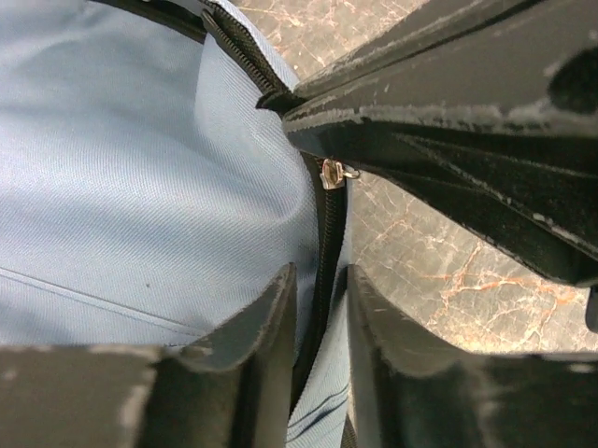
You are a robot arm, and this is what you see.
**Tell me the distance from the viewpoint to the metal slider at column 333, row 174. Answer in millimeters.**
130 mm.

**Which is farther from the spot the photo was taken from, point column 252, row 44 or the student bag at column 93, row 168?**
The student bag at column 93, row 168.

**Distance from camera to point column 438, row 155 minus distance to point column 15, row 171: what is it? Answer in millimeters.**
-124 mm.

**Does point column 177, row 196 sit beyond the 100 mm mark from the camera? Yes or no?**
Yes.

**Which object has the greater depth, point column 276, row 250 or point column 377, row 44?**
Point column 276, row 250.

